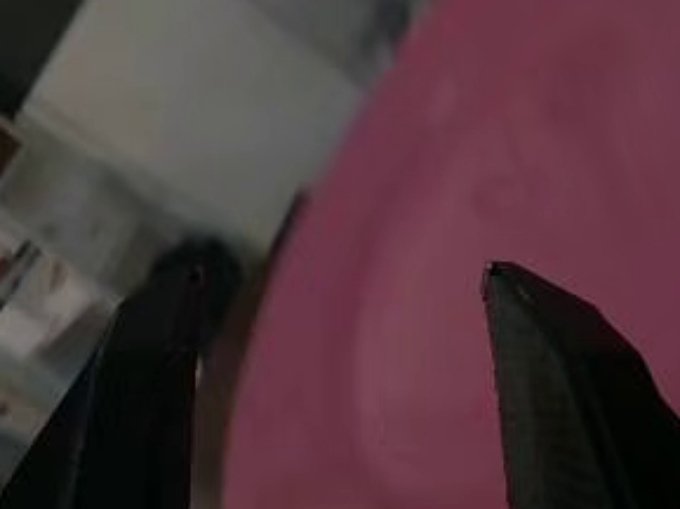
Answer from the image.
- the spot at (347, 467) depth from viewpoint: 266 millimetres.
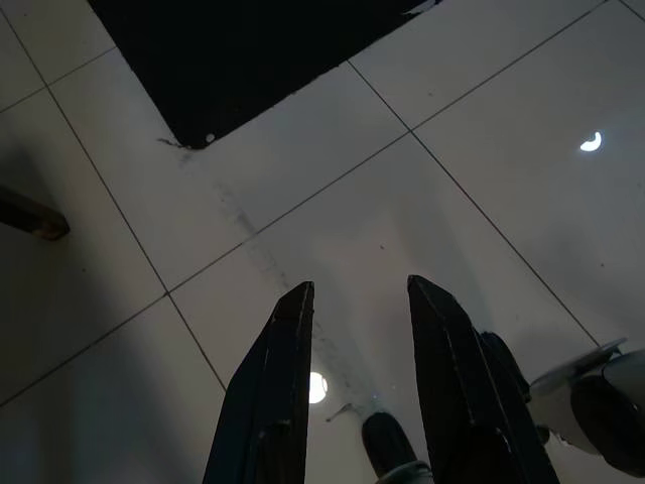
- the spot at (199, 355) depth from viewpoint: 700 millimetres.
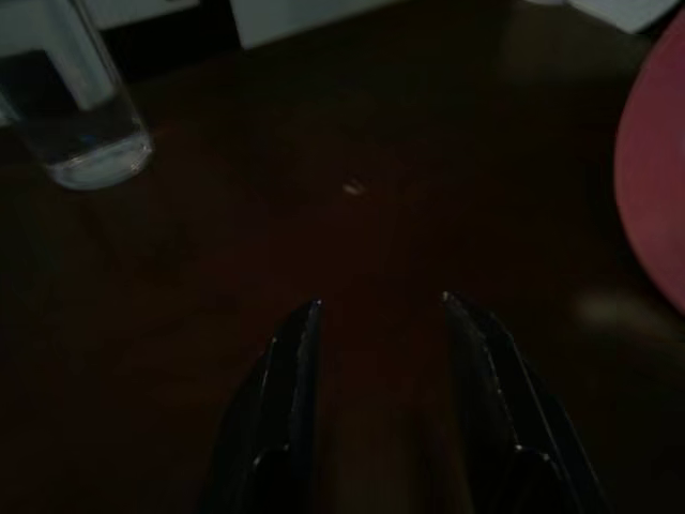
- the spot at (73, 154) depth from viewpoint: 269 millimetres.
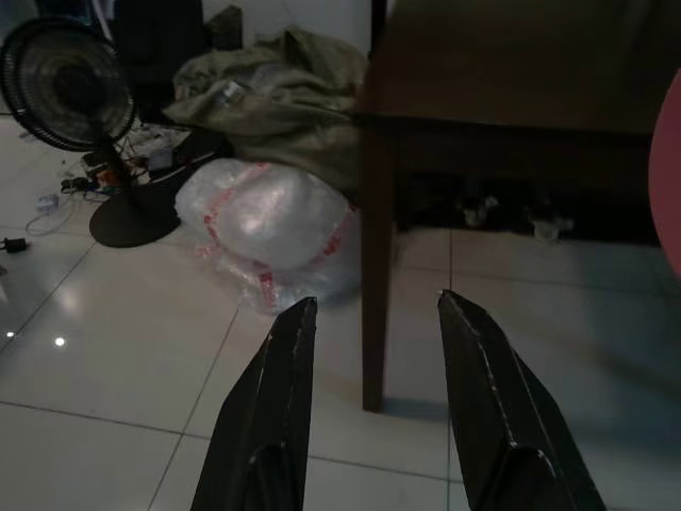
- the spot at (169, 457) depth from viewpoint: 883 millimetres.
